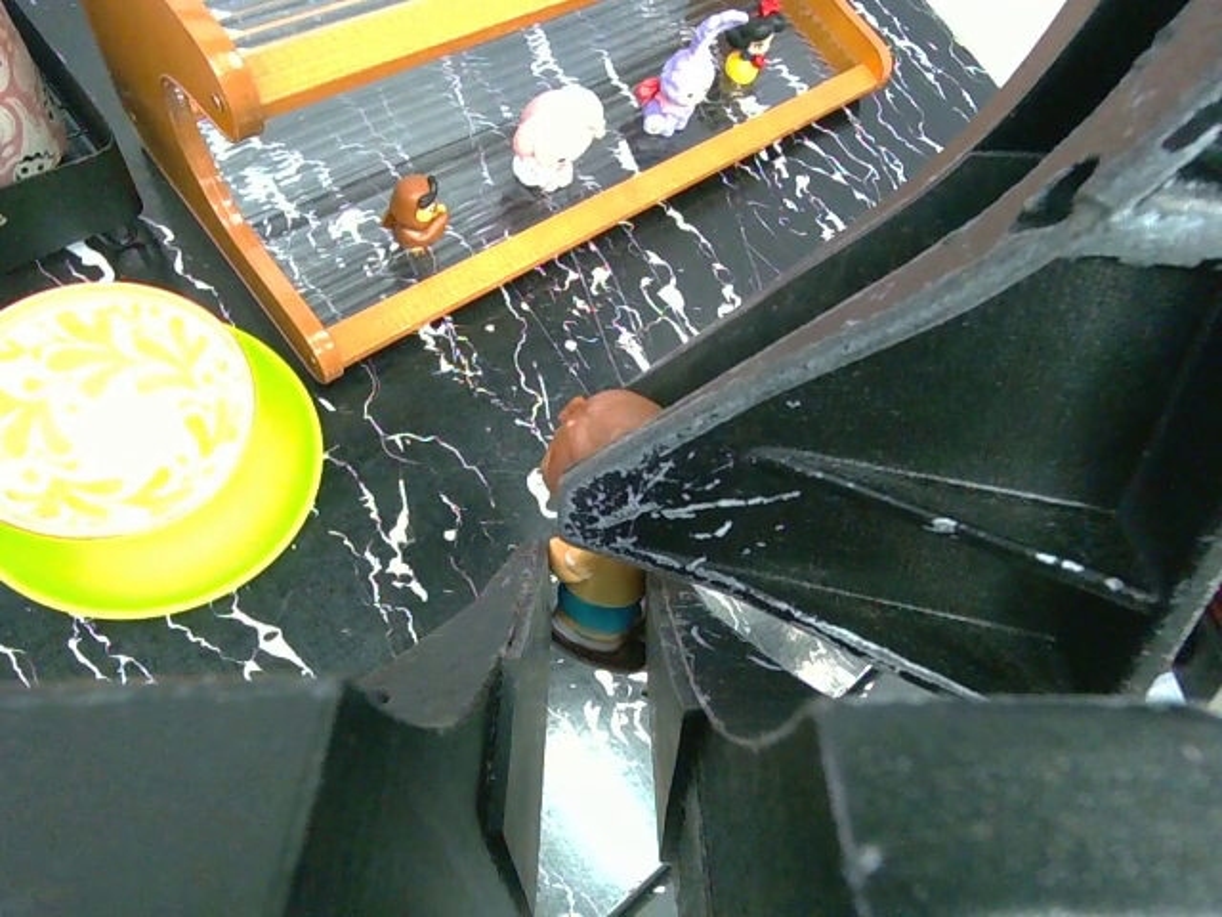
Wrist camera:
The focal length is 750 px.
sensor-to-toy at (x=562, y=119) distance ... 405 millimeters.
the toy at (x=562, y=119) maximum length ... 63 millimeters.
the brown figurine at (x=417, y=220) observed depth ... 382 millimeters.
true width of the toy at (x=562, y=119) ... 39 millimeters.
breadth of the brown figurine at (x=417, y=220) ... 32 millimeters.
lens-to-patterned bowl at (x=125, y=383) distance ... 346 millimeters.
